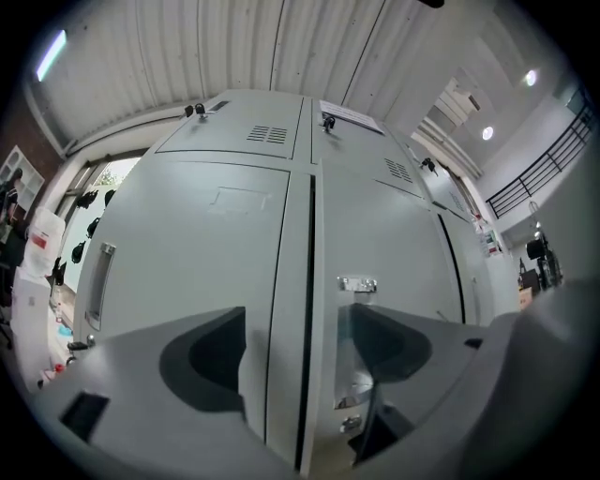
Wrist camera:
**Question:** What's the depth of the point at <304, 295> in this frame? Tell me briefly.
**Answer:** It's roughly 12.5cm from the lens.

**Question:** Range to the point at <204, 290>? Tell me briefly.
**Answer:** 10.9cm.

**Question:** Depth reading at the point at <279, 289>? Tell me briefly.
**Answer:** About 12.3cm.

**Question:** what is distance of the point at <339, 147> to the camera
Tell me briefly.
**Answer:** Estimated at 24.5cm.

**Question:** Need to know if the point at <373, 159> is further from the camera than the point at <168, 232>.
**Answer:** yes

